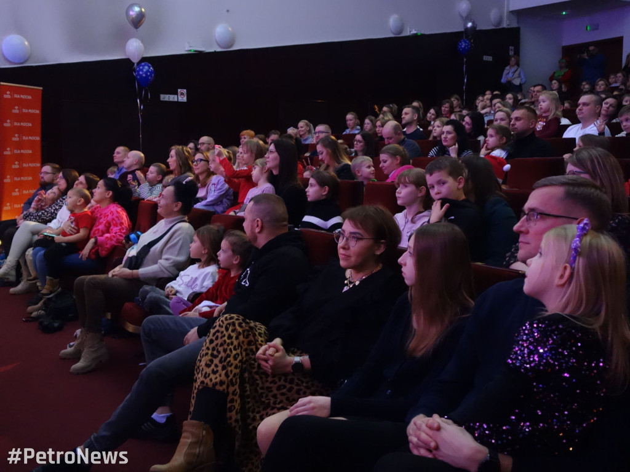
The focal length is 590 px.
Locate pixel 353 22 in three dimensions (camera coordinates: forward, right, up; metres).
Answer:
(8.96, 0.59, 3.25)

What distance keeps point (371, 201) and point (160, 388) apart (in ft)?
5.40

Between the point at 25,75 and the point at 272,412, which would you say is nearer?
the point at 272,412

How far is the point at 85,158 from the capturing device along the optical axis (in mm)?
7141

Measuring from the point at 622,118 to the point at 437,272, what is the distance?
314 cm

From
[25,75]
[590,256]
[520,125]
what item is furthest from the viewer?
[25,75]

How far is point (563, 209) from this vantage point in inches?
58.5

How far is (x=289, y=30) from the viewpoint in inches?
329

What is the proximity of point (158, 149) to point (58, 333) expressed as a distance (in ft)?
15.5

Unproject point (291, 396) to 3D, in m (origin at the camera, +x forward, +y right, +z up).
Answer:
(1.82, -0.07, -0.50)

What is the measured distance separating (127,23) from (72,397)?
5901mm

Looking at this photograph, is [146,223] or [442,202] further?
[146,223]

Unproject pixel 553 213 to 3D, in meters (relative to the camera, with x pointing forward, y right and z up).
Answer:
(1.48, 0.60, 0.06)

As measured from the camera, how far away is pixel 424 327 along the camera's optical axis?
5.04 ft

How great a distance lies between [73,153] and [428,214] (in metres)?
5.70

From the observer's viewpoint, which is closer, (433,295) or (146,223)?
(433,295)

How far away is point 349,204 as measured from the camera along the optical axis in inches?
138

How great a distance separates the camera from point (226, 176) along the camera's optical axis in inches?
173

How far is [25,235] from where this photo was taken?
434cm

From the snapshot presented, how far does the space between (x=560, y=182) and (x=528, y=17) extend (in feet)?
35.5

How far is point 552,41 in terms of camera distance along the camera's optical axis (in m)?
11.3

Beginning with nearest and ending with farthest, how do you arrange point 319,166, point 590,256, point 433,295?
point 590,256 < point 433,295 < point 319,166

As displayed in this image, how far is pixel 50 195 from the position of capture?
4746mm
